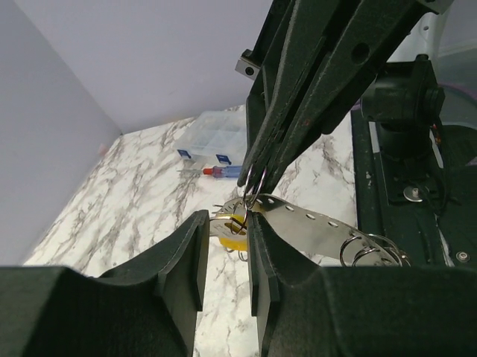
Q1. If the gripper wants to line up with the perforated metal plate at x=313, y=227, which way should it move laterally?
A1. Right

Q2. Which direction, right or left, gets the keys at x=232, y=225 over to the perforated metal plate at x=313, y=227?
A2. Right

